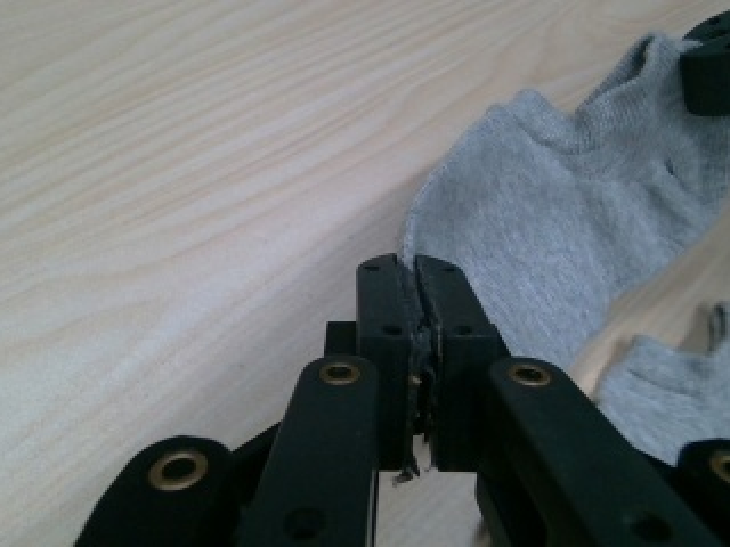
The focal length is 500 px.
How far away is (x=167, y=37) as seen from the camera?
0.222m

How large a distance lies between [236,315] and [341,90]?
0.386ft

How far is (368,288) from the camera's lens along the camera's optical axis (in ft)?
0.304

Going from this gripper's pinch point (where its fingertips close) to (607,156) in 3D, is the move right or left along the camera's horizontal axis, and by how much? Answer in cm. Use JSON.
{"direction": "right", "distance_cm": 7.1}

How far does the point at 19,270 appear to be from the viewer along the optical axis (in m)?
0.158

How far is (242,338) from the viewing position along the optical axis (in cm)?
15.8

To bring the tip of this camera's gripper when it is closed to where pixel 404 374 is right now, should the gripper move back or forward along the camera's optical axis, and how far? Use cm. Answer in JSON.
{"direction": "back", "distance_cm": 3.5}

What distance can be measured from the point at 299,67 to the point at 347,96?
0.027 m

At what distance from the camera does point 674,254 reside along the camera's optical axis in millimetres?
172

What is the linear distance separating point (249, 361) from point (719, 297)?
18.3 cm

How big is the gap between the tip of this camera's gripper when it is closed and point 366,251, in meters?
0.070

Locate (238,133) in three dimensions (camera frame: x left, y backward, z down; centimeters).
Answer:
(5.1, -20.0, -5.7)

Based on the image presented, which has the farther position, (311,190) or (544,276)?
(311,190)

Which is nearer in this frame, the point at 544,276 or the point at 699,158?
the point at 544,276

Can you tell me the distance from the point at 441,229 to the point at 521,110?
5.6 centimetres

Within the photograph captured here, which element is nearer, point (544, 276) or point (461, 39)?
point (544, 276)

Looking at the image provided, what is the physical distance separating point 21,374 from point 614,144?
0.196 meters

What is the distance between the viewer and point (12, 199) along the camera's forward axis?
17.0 centimetres

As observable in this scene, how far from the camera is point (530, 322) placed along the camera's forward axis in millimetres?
146

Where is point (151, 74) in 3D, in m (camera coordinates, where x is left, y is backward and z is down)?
(0.090, -0.209, -0.085)

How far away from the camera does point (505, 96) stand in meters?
0.237

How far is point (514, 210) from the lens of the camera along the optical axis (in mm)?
143

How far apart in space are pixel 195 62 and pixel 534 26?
0.595 feet

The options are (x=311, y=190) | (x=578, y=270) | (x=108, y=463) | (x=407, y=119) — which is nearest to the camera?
(x=108, y=463)

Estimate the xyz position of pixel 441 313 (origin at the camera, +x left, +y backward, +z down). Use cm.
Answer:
(-1.3, -8.2, 0.7)

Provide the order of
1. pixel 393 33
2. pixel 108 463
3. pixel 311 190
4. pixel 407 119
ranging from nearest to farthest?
pixel 108 463 < pixel 311 190 < pixel 407 119 < pixel 393 33

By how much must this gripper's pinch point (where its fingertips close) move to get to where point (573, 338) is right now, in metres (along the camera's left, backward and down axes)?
(-0.057, -0.045, 0.013)
